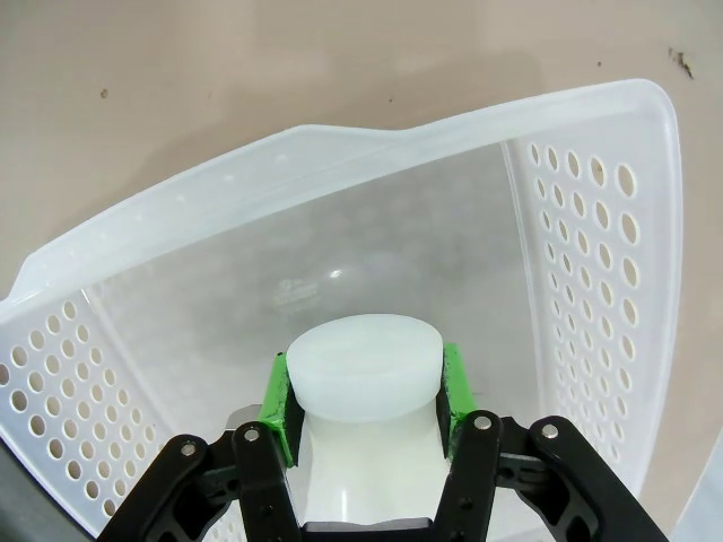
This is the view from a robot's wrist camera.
Q1. What depth would a depth sensor at the camera report for pixel column 414, row 435 (centimetres)?
A1. 12.4 cm.

Q2. Find which of the basket wall at pixel column 588, row 226 and pixel column 42, row 194 lies farther from the camera.
A2. Pixel column 42, row 194.

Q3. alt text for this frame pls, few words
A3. Gripper holding a white container over a plastic basket

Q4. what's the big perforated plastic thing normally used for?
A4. It's a basket, normally used for holding or carrying loose items.

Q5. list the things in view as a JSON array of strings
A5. ["robot gripper", "white container with lid", "translucent white basket", "beige surface"]

